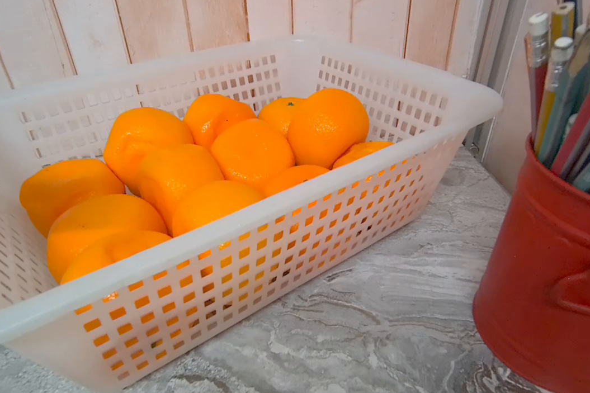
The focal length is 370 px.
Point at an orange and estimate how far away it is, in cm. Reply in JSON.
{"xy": [329, 125], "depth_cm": 31.7}
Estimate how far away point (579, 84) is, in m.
0.14
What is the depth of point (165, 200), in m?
0.26
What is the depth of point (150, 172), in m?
0.27
